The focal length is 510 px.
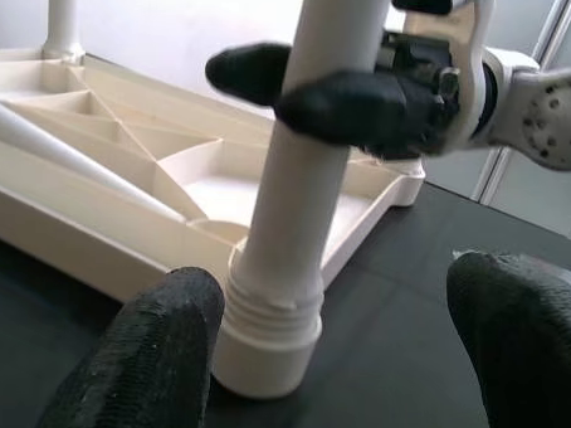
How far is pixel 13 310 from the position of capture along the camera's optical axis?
0.909 feet

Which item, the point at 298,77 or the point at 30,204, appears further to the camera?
the point at 30,204

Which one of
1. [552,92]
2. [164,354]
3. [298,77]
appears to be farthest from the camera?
[552,92]

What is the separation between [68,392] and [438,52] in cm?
24.1

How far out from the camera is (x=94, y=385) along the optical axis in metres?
0.061

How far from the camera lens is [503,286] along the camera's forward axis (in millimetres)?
79

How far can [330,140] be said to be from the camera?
0.696ft

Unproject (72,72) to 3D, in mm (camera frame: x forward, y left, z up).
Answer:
(573, 234, 156)

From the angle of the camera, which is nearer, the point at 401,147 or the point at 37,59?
the point at 401,147

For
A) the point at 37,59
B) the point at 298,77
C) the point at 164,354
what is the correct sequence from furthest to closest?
the point at 37,59, the point at 298,77, the point at 164,354

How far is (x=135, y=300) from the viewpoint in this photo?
79mm

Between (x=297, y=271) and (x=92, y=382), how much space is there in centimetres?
18.3

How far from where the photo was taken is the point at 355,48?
0.208 m

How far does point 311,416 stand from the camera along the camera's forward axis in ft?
0.898

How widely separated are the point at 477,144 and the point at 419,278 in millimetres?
171

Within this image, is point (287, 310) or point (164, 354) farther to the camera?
point (287, 310)

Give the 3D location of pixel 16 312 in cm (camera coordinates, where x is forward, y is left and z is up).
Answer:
(27.6, 14.3, -5.3)

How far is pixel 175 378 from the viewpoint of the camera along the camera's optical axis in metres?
0.072

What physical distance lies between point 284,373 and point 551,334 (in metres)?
0.212

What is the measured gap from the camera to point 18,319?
273 millimetres

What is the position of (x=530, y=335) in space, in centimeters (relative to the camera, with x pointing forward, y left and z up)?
(7.0, -3.4, -1.7)

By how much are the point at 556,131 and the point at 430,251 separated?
0.233 m

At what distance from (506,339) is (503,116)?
25.9 centimetres
